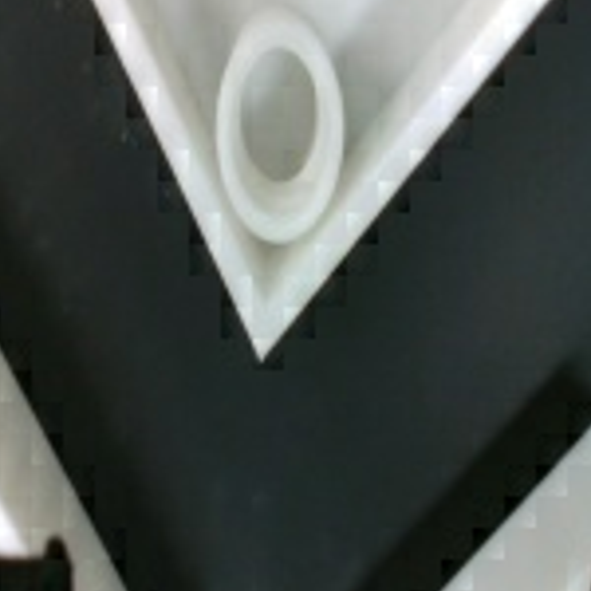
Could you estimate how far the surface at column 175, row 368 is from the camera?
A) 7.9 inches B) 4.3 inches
A

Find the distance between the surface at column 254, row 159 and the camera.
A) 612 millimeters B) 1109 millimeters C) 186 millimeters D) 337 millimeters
C

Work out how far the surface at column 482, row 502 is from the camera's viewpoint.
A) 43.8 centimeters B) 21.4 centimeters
B

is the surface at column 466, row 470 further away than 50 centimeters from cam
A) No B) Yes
A

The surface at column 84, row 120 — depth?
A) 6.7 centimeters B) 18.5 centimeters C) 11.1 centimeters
B

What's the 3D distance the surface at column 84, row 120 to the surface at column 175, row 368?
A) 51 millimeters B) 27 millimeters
A

